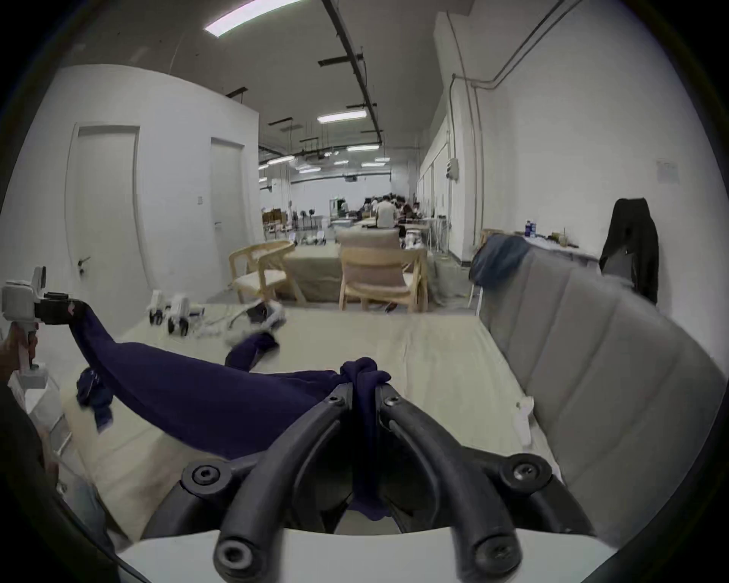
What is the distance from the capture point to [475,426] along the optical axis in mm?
402

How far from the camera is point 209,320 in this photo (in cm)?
93.0

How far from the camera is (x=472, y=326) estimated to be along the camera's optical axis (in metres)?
0.828

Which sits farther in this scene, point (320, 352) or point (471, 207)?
point (471, 207)

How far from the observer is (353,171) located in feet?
22.763

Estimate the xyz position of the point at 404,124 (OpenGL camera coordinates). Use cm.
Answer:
(143.7, 607.7, -621.8)

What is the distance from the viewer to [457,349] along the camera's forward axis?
693 millimetres

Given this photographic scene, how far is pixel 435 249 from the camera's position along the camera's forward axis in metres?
4.804

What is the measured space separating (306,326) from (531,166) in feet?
9.965

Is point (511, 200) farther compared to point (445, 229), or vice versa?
point (445, 229)

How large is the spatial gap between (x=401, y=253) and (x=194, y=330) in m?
1.161

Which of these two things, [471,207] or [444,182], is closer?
[471,207]

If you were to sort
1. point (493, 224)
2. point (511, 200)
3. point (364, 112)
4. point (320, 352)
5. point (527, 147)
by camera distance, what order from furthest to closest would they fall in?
1. point (364, 112)
2. point (493, 224)
3. point (511, 200)
4. point (527, 147)
5. point (320, 352)

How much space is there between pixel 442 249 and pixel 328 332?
14.212 feet

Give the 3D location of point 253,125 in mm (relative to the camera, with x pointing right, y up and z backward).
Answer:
(-1998, 3015, -2792)

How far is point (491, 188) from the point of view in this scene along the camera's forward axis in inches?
109.00

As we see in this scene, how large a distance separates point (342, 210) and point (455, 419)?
736.8 centimetres

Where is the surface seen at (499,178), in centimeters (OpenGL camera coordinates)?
(211.5, 179.4, -266.1)

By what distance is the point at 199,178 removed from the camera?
2015 mm

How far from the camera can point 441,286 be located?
2.566 m

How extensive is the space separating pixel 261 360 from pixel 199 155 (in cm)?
298.5

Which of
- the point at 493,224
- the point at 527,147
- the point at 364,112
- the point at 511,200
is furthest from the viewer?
the point at 364,112

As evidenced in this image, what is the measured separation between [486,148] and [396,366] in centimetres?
362.7
